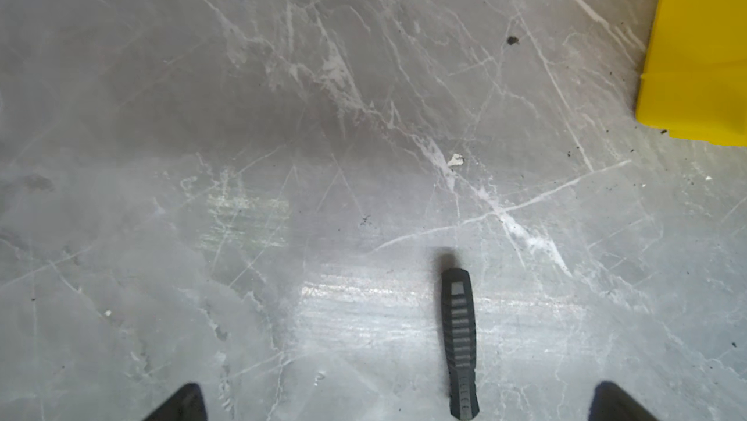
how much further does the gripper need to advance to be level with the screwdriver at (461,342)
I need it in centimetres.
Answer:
7.4 cm
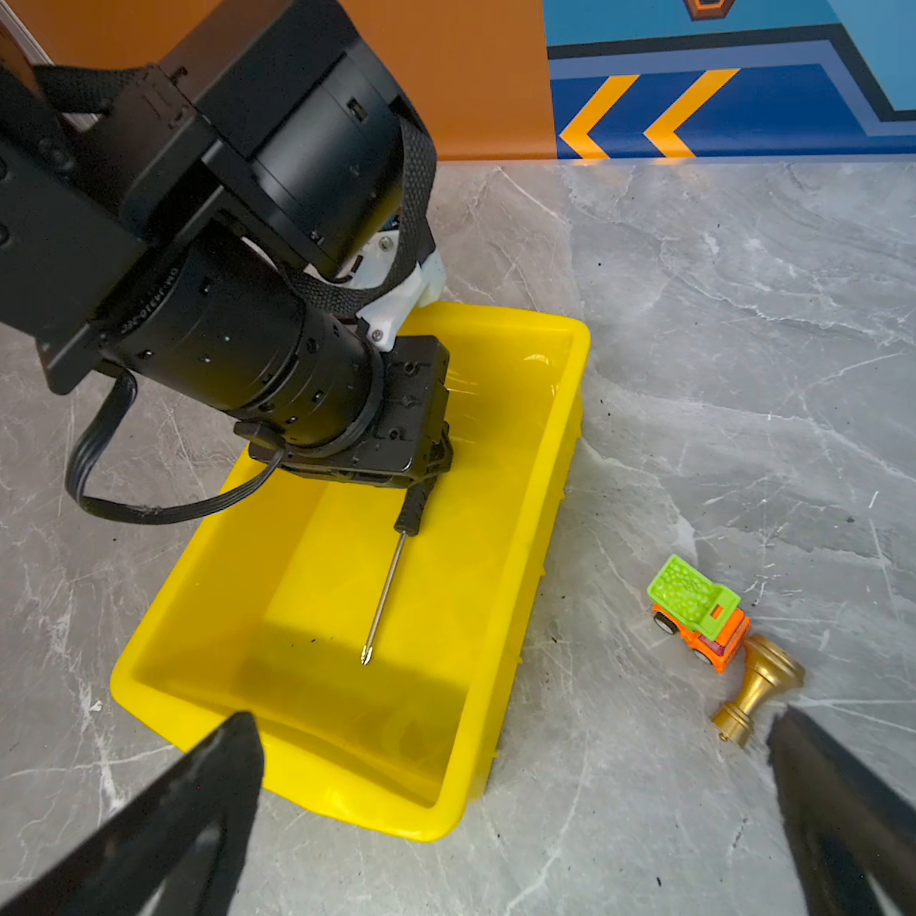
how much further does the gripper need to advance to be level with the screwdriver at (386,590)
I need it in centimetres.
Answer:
17.6 cm
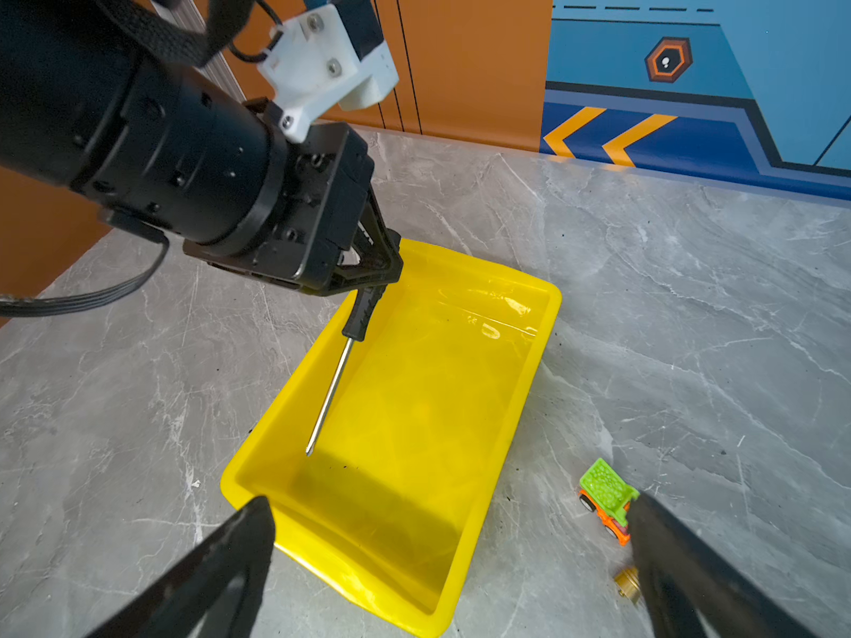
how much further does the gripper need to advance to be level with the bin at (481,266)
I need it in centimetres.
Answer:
25.0 cm
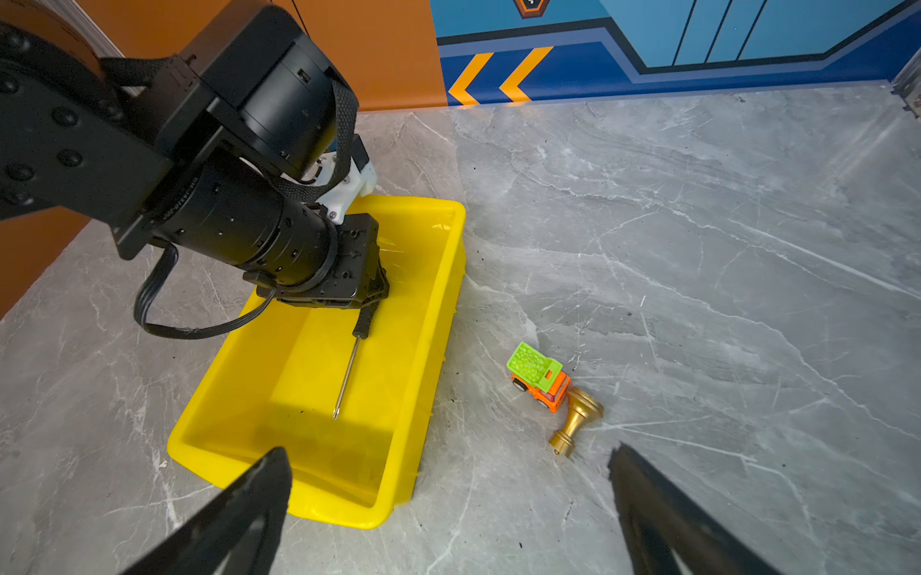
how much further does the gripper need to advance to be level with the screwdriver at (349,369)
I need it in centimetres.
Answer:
18.0 cm
